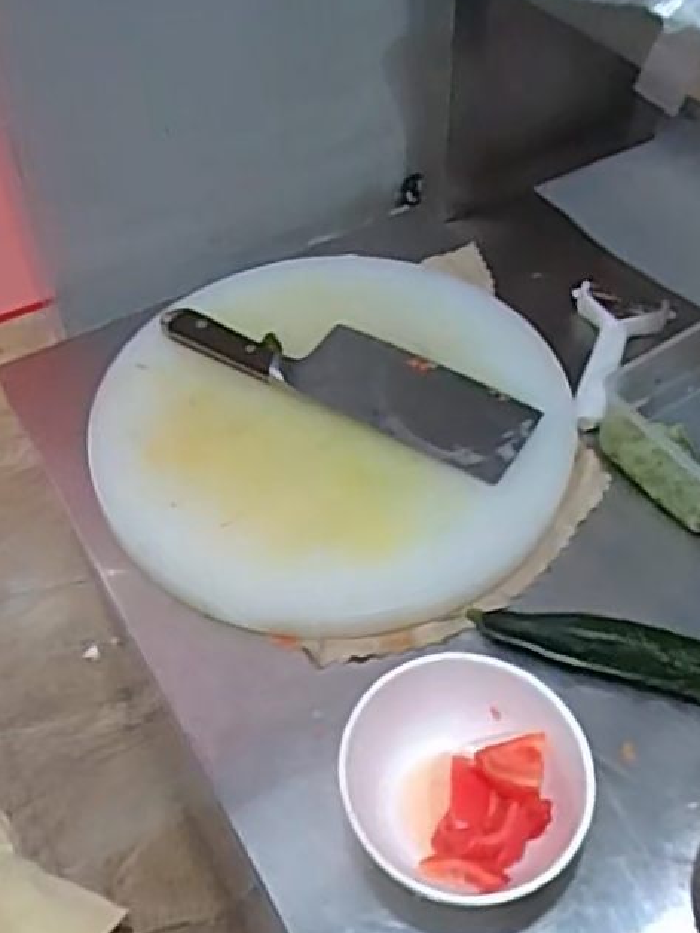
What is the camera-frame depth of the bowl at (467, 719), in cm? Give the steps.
Edge pixels: (338, 778), (596, 778)
Real size across the line of sight ≈ 14.8 cm
Size in pixels = 596 - 338 = 258 px
Focal length ≈ 980 px
Depth = focal length · real size / size in pixels = 980 · 14.8 / 258 = 56.2 cm
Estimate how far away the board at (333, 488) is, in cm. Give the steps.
Edge pixels: (88, 445), (579, 445)
Real size across the line of sight ≈ 39.0 cm
Size in pixels = 579 - 88 = 491 px
Depth = focal length · real size / size in pixels = 980 · 39.0 / 491 = 77.8 cm
